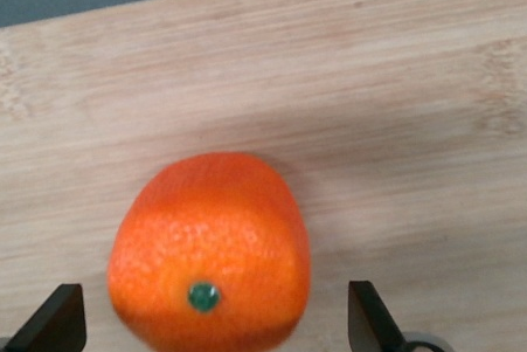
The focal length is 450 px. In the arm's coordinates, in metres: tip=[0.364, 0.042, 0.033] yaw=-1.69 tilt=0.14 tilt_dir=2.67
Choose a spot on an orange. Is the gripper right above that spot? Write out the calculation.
Orange: at (210, 259)
Going straight down, the gripper lands at: (218, 312)
Gap right in the picture ≈ 0.003 m
Gap up in the picture ≈ 0.036 m
Picture right, in the arm's axes = (cos(yaw), sin(yaw)) = (cos(-1.69), sin(-1.69)) = (-0.119, -0.993)
Picture up, in the arm's axes = (-sin(yaw), cos(yaw)) = (0.993, -0.119)
Move = gap right × picture right + gap up × picture up = 0.003 × (-0.119, -0.993) + 0.036 × (0.993, -0.119) = (0.035, -0.007) m
Target = tip + move = (0.364, 0.042) + (0.035, -0.007) = (0.399, 0.035) m
Length of the move = √(0.035² + (-0.007)²) = 0.036 m
Lined up (within 0.02 m)? 0.036 ≥ 0.02, so no
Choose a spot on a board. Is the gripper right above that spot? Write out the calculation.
Board: at (395, 112)
Going straight down, the gripper lands at: (218, 312)
Gap right in the picture ≈ 0.067 m
Gap up in the picture ≈ 0.068 m
Picture right, in the arm's axes = (cos(yaw), sin(yaw)) = (cos(-1.69), sin(-1.69)) = (-0.119, -0.993)
Picture up, in the arm's axes = (-sin(yaw), cos(yaw)) = (0.993, -0.119)
Move = gap right × picture right + gap up × picture up = 0.067 × (-0.119, -0.993) + 0.068 × (0.993, -0.119) = (0.060, -0.075) m
Target = tip + move = (0.364, 0.042) + (0.060, -0.075) = (0.424, -0.033) m
Length of the move = √(0.060² + (-0.075)²) = 0.096 m
Lined up (within 0.02 m)? 0.096 ≥ 0.02, so no
